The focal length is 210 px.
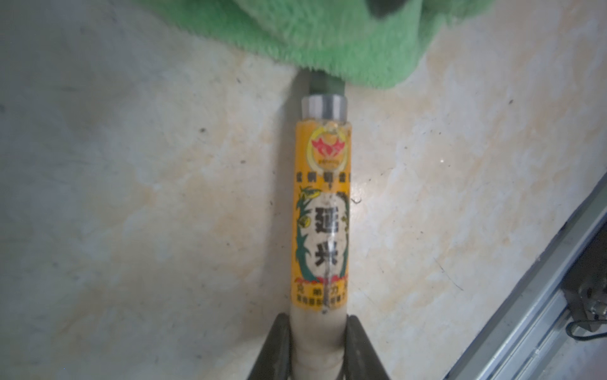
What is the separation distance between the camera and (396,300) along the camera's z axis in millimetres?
117

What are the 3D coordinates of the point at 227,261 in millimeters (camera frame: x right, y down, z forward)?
(-33, 22, 83)

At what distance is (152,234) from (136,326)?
3.3 centimetres

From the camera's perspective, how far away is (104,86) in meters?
0.06

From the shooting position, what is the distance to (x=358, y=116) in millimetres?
90

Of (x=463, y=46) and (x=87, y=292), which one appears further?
(x=463, y=46)

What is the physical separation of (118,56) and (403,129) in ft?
0.35

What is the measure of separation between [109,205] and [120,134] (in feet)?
0.07

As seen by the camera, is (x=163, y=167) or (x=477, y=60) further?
(x=477, y=60)

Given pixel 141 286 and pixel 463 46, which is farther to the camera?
pixel 463 46

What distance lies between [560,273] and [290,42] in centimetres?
25.1

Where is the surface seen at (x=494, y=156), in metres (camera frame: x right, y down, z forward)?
(0.105, -0.024, 0.121)

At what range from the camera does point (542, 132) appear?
13.1 centimetres

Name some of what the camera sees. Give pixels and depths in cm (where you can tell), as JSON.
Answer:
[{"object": "handle", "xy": [318, 314], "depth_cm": 7.2}, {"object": "metal ring", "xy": [324, 105]}, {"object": "bunched rag", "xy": [328, 35]}, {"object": "counter", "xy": [131, 197], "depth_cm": 7.0}]

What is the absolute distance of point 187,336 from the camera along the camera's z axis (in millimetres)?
83

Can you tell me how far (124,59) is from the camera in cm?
6.3

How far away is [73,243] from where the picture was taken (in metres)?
0.07

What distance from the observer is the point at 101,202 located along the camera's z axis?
6.7cm
